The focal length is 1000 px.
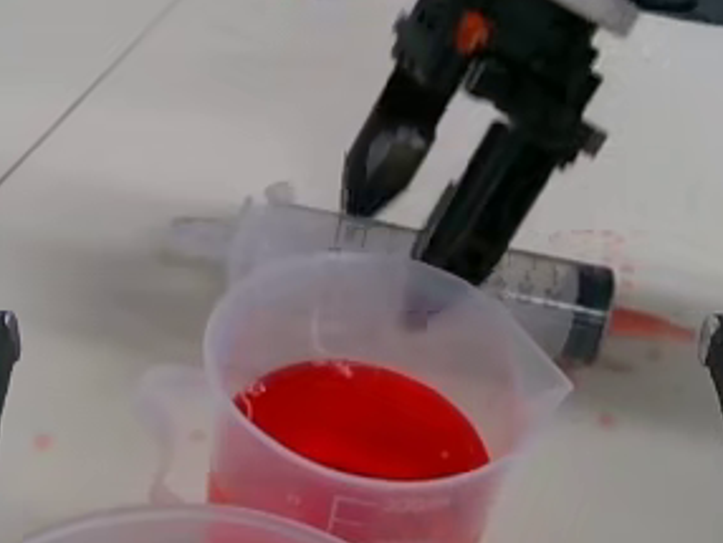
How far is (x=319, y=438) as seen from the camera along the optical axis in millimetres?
248

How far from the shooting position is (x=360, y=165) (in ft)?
1.080

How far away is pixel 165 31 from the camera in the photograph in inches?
22.35

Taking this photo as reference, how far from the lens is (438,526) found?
0.221 meters

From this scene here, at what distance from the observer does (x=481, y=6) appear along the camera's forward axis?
283 millimetres

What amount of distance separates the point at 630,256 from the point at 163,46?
0.907 feet

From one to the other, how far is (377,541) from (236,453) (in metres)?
0.036

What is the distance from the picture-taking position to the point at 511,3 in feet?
0.919

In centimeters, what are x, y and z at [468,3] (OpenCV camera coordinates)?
(3.0, -7.5, 28.4)

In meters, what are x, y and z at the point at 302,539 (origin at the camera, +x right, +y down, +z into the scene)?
(-0.010, 0.044, 0.165)

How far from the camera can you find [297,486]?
8.09 inches

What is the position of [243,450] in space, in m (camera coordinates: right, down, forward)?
(-0.025, 0.039, 0.213)

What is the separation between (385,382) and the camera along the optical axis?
25.5 cm

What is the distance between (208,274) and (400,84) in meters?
0.113

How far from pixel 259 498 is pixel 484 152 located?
0.138m

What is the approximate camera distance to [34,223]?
1.268 ft

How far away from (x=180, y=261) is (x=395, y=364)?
0.463ft
